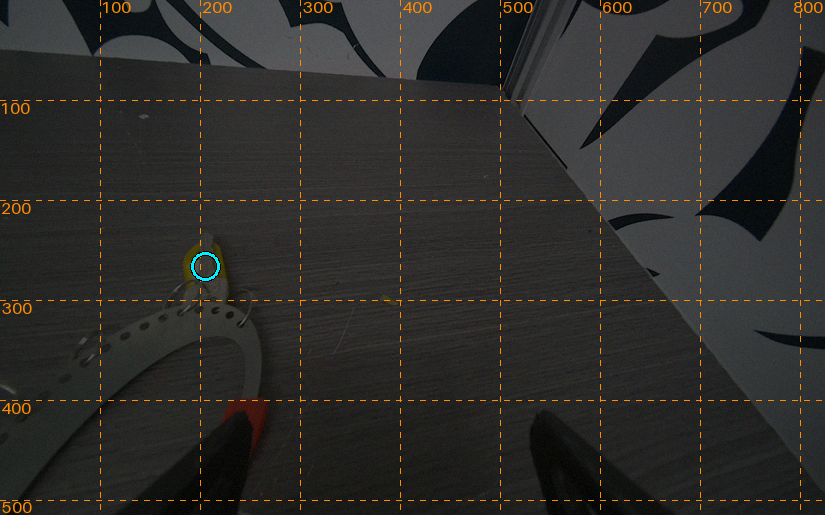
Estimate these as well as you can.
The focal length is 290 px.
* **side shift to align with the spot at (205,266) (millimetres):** 108 to the left
